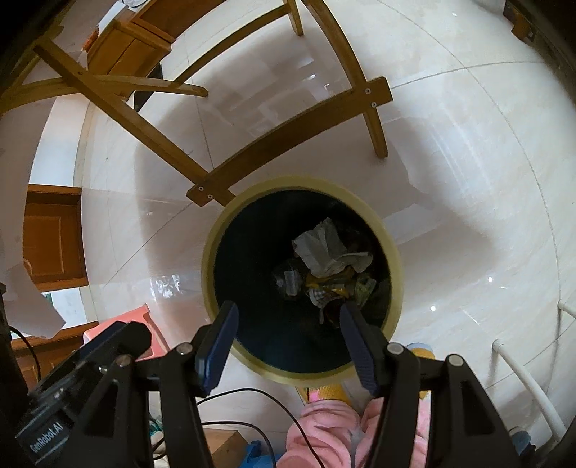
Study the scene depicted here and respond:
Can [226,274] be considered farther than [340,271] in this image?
No

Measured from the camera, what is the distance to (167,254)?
674mm

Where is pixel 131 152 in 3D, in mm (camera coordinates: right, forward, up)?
(-768, 794, 467)

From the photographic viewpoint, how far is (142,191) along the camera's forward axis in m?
0.74

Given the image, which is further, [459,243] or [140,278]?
[140,278]

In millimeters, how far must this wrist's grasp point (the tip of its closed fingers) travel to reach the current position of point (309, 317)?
288

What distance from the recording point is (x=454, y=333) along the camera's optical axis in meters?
0.35

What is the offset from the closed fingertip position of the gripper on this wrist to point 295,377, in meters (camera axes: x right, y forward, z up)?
(0.006, 0.097, -0.115)

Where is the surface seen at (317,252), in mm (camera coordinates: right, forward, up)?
(45, 353, -7)

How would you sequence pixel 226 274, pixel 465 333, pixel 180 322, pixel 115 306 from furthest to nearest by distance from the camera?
pixel 115 306 → pixel 180 322 → pixel 465 333 → pixel 226 274

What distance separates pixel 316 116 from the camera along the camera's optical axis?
295mm

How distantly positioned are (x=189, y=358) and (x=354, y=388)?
1.682 ft

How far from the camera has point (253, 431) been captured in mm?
581

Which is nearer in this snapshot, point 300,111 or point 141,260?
point 300,111

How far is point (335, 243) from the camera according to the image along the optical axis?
350mm

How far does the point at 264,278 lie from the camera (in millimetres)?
379

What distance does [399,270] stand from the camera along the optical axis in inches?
7.29

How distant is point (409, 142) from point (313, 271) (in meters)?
0.34

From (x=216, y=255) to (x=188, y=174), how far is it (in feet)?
0.65

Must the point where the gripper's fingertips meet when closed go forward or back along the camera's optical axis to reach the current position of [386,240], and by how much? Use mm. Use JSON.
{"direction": "forward", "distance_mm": 60}

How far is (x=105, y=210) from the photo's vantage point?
3.032 ft

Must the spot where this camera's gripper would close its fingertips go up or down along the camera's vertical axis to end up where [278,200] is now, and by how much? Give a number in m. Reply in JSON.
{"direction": "up", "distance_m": 0.097}

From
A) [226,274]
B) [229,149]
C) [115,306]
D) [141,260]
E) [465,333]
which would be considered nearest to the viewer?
[226,274]

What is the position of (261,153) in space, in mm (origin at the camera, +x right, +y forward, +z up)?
(-46, 342, 157)

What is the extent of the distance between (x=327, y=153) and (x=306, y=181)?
0.28 metres

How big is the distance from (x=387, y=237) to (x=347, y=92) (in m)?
0.24

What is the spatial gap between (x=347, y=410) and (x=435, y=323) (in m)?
0.26
